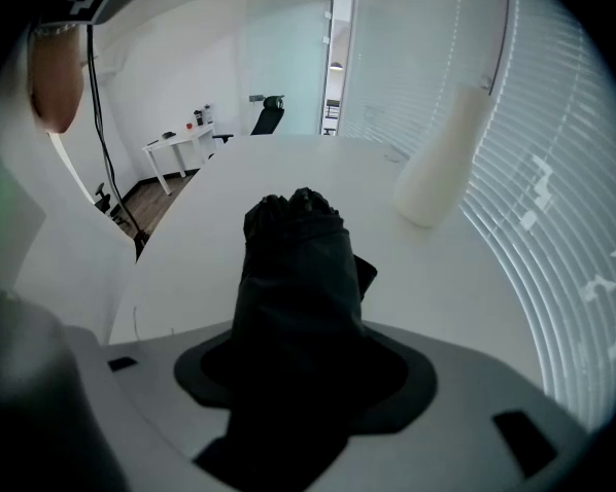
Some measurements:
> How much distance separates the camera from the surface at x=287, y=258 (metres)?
Somewhere near 0.095 m.
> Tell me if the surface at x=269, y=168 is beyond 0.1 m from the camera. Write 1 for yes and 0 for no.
1
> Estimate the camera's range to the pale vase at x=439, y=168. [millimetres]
It's roughly 147 mm from the lens.
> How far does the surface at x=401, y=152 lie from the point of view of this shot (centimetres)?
Somewhere near 46.6 cm.
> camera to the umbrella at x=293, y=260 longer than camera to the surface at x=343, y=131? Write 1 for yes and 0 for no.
0
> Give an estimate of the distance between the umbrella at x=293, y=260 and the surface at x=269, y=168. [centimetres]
approx 28.0 cm
